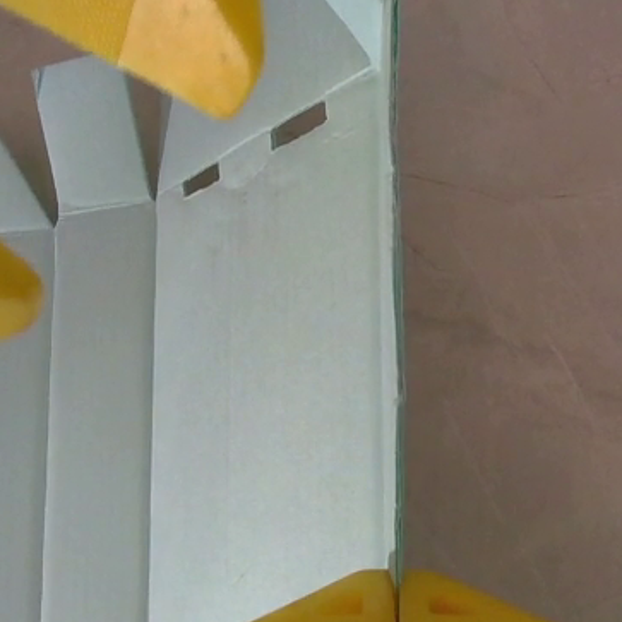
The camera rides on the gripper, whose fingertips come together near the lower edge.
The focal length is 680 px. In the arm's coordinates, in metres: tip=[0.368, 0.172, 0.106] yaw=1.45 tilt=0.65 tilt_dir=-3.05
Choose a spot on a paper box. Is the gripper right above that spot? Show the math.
Paper box: pixel (95, 490)
Going straight down, the gripper lands at: (451, 542)
Gap right in the image ≈ -0.107 m
Gap up in the image ≈ 0.014 m
Image right, in the arm's axes = (cos(yaw), sin(yaw)) = (cos(1.45), sin(1.45)) = (0.121, 0.993)
Image up, in the arm's axes = (-sin(yaw), cos(yaw)) = (-0.993, 0.121)
Move = gap right × image right + gap up × image up = -0.107 × (0.121, 0.993) + 0.014 × (-0.993, 0.121) = (-0.027, -0.105) m
New position = tip + move = (0.368, 0.172) + (-0.027, -0.105) = (0.341, 0.067) m
Length of the move = √((-0.027)² + (-0.105)²) = 0.108 m
Lined up (within 0.02 m)? 0.108 ≥ 0.02, so no
